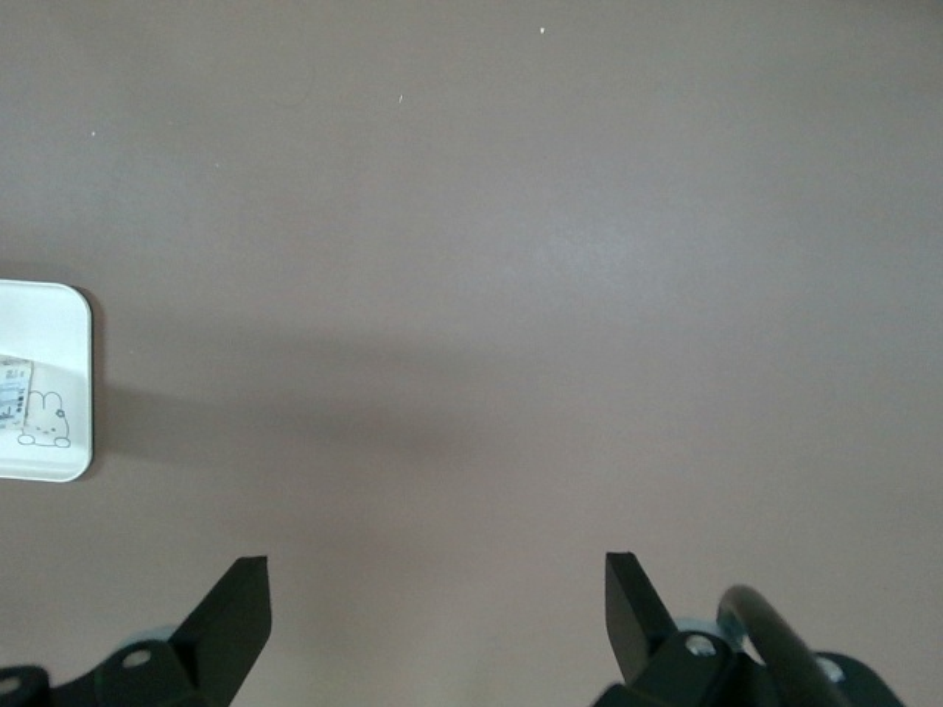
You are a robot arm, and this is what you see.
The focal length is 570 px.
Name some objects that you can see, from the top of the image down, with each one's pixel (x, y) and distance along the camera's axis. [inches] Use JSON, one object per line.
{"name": "white plastic tray", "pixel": [46, 324], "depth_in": 24.1}
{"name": "small white packet", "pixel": [15, 374], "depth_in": 24.5}

